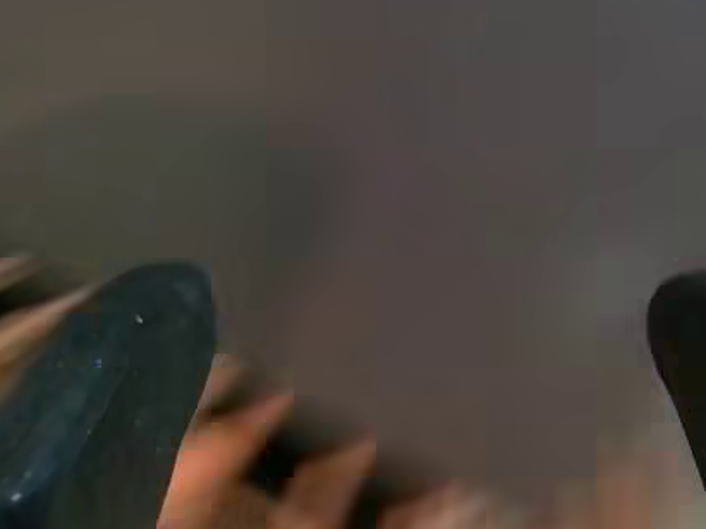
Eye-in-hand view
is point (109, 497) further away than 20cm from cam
No.
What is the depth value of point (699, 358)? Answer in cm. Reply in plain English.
Seen from the camera, point (699, 358) lies at a depth of 8.9cm.
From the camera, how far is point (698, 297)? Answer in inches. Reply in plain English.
Relative to the camera, point (698, 297) sits at a depth of 3.5in.
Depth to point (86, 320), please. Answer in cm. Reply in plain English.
Point (86, 320) has a depth from the camera of 7.5cm.
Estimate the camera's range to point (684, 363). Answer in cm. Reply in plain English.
Relative to the camera, point (684, 363) sits at a depth of 9.3cm.
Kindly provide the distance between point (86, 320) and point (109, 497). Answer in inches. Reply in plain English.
The actual distance between point (86, 320) and point (109, 497) is close to 0.7in.
